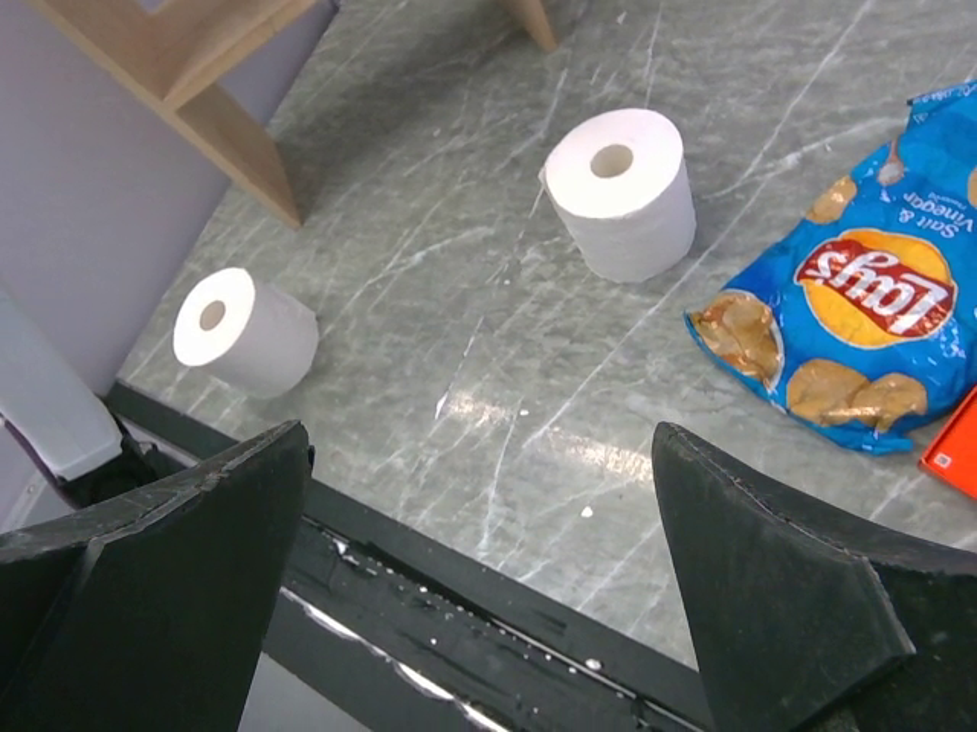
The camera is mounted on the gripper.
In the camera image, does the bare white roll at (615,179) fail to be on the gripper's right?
no
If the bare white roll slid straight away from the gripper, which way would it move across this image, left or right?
right
